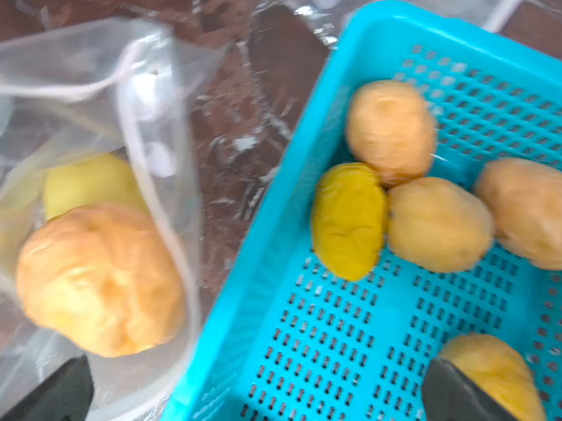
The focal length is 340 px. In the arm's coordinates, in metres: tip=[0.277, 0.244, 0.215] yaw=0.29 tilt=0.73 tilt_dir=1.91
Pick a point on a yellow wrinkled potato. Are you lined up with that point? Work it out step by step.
Yellow wrinkled potato: at (549, 227)
Where the gripper would land if lowered straight down: (265, 312)
Gap right in the image ~ 0.209 m
Gap up in the image ~ 0.061 m
Image right, in the arm's axes = (cos(yaw), sin(yaw)) = (cos(0.29), sin(0.29)) = (0.958, 0.286)
Image up, in the arm's axes = (-sin(yaw), cos(yaw)) = (-0.286, 0.958)
Move = gap right * image right + gap up * image up = 0.209 * (0.958, 0.286) + 0.061 * (-0.286, 0.958) = (0.183, 0.118) m
New position = tip + move = (0.277, 0.244) + (0.183, 0.118) = (0.460, 0.362) m
Length of the move = sqrt(0.183**2 + 0.118**2) = 0.218 m
Lined up (within 0.02 m)? 0.218 >= 0.02, so no
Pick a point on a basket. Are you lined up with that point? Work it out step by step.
Basket: at (297, 395)
Where the gripper would land if lowered straight down: (265, 312)
Gap right in the image ~ 0.027 m
Gap up in the image ~ -0.060 m
Image right, in the arm's axes = (cos(yaw), sin(yaw)) = (cos(0.29), sin(0.29)) = (0.958, 0.286)
Image up, in the arm's axes = (-sin(yaw), cos(yaw)) = (-0.286, 0.958)
Move = gap right * image right + gap up * image up = 0.027 * (0.958, 0.286) + (-0.060) * (-0.286, 0.958) = (0.043, -0.050) m
New position = tip + move = (0.277, 0.244) + (0.043, -0.050) = (0.320, 0.194) m
Length of the move = sqrt(0.043**2 + (-0.050)**2) = 0.066 m
Lined up (within 0.02 m)? 0.066 >= 0.02, so no
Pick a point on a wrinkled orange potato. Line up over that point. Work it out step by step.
Wrinkled orange potato: at (392, 126)
Where the gripper would land if lowered straight down: (265, 312)
Gap right in the image ~ 0.097 m
Gap up in the image ~ 0.130 m
Image right, in the arm's axes = (cos(yaw), sin(yaw)) = (cos(0.29), sin(0.29)) = (0.958, 0.286)
Image up, in the arm's axes = (-sin(yaw), cos(yaw)) = (-0.286, 0.958)
Move = gap right * image right + gap up * image up = 0.097 * (0.958, 0.286) + 0.130 * (-0.286, 0.958) = (0.056, 0.152) m
New position = tip + move = (0.277, 0.244) + (0.056, 0.152) = (0.333, 0.396) m
Length of the move = sqrt(0.056**2 + 0.152**2) = 0.162 m
Lined up already (within 0.02 m)? 0.162 >= 0.02, so no
